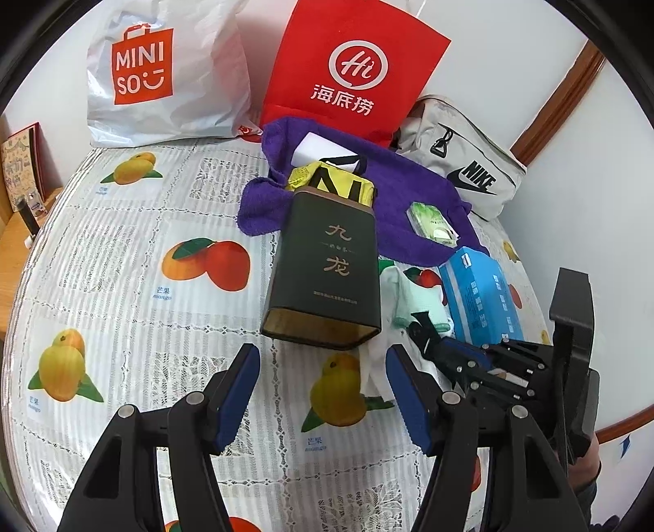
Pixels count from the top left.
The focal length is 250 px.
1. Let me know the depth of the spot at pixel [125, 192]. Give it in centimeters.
It's 20.6 cm away.
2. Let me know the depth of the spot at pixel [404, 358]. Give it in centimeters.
It's 10.0 cm away.
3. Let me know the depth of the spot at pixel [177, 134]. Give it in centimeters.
It's 24.2 cm away.
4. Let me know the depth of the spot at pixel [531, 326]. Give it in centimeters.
It's 36.9 cm away.
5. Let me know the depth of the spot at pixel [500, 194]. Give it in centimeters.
It's 43.7 cm away.
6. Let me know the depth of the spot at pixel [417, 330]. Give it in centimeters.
It's 22.6 cm away.
